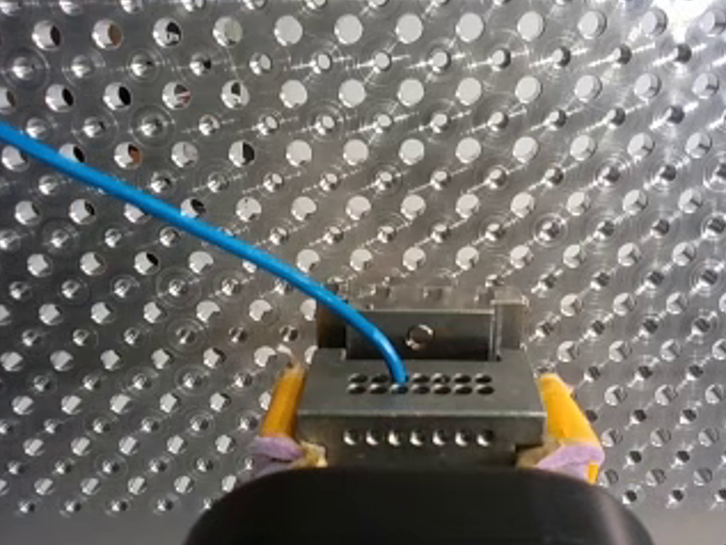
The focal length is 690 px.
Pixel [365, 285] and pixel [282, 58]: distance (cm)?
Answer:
Just about 8.5cm.
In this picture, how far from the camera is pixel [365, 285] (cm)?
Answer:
It's about 26.1cm away.
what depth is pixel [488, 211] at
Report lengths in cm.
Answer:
About 24.9cm.
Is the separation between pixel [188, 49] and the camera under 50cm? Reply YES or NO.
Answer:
YES
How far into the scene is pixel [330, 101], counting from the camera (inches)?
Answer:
I'd say 9.5in.
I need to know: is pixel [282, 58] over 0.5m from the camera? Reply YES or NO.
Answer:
NO
